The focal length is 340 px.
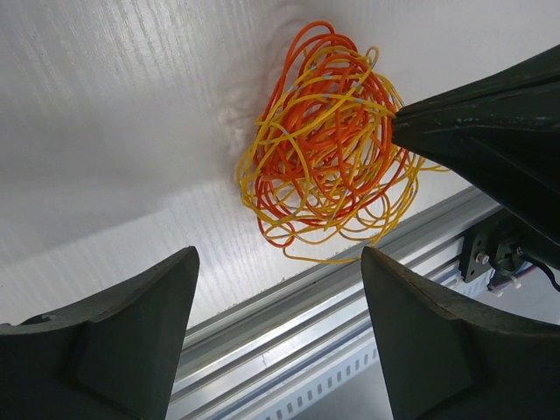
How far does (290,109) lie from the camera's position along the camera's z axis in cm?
16.2

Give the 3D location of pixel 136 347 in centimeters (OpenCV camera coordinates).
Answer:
(-3.5, 3.2, 8.9)

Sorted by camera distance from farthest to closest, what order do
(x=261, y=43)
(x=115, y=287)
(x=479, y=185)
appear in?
(x=261, y=43) → (x=479, y=185) → (x=115, y=287)

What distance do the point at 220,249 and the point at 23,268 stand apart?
0.094 m

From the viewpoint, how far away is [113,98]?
141mm

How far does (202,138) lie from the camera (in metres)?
0.166

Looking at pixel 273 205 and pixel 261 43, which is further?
pixel 273 205

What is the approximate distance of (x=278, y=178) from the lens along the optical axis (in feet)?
0.565

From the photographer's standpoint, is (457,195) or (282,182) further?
(457,195)

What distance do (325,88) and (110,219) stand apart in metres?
0.122

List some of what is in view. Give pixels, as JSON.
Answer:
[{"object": "cables", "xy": [328, 140]}]

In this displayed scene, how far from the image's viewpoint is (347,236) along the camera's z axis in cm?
24.7

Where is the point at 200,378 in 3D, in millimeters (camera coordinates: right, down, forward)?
(-51, 111, 245)

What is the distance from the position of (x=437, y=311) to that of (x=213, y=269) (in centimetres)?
14.8

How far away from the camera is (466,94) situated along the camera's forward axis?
116 millimetres

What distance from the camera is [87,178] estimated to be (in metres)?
0.151

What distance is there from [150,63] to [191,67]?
0.057 feet

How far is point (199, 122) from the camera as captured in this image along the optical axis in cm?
16.2
